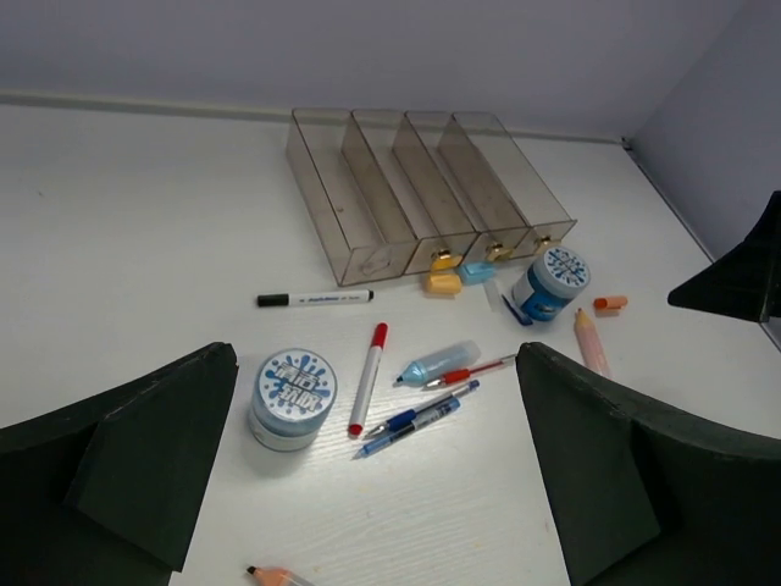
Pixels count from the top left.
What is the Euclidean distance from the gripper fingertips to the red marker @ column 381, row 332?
34 centimeters
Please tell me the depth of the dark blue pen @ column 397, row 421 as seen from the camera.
44 centimeters
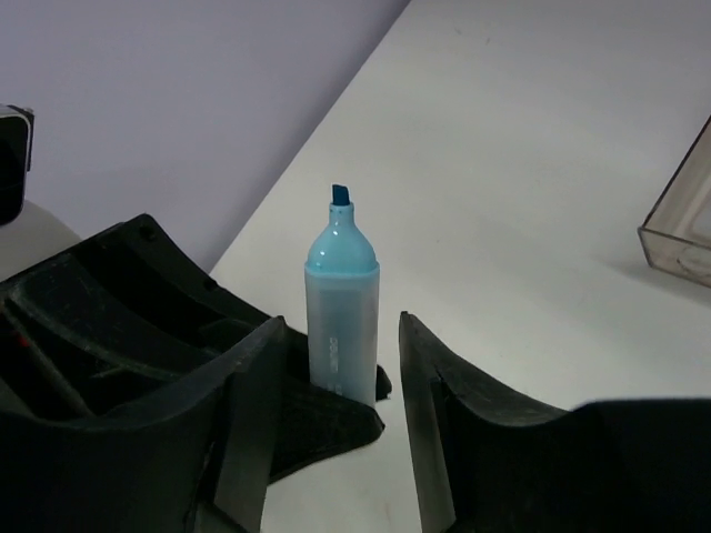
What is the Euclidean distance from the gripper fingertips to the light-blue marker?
2 centimeters
